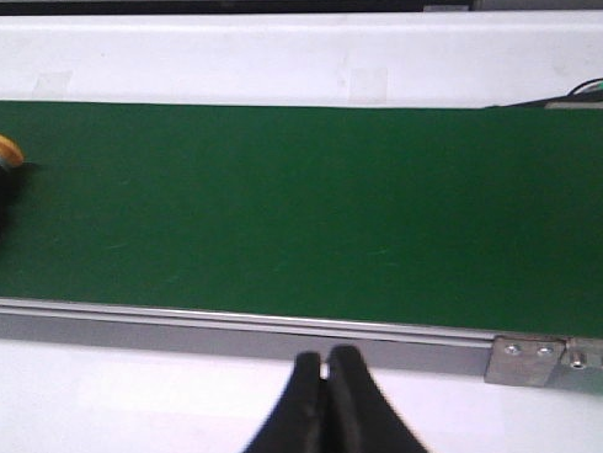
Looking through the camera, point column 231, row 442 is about 357 mm away.
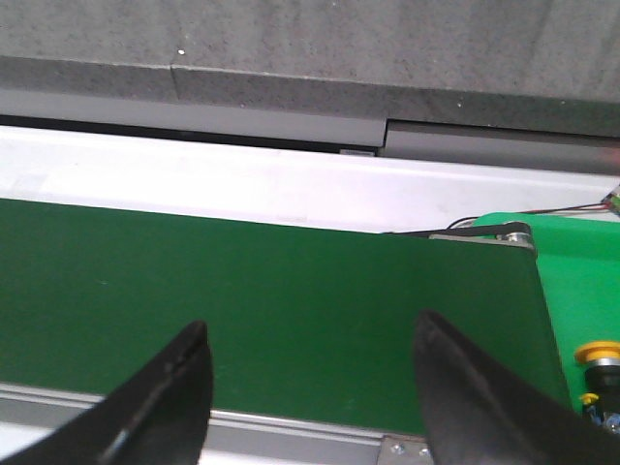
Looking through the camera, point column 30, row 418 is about 338 mm away.
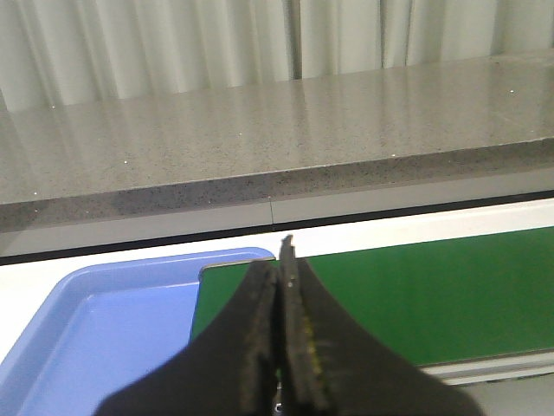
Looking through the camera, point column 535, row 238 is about 414 mm away.
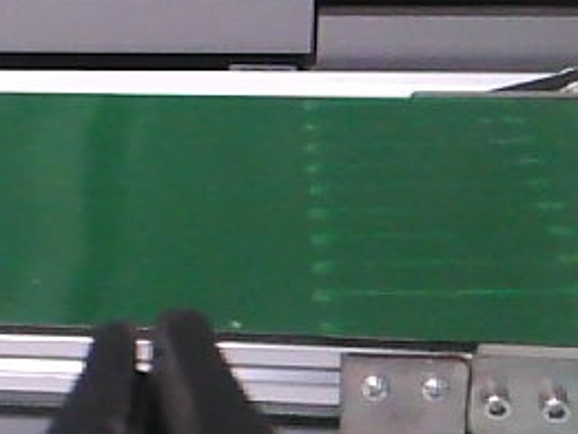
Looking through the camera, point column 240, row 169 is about 381 mm away.
